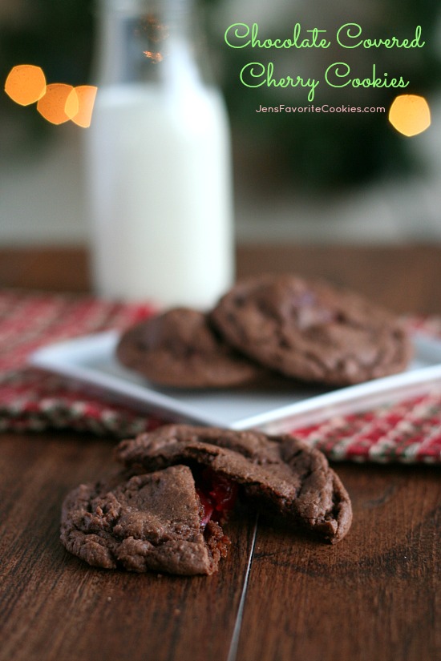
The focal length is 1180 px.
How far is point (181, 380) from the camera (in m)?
0.456
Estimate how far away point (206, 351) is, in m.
0.468
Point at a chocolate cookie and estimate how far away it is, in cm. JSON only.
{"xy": [252, 471], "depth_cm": 36.3}
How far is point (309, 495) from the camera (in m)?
0.358
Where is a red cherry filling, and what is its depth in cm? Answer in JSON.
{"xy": [215, 496], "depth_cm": 36.4}
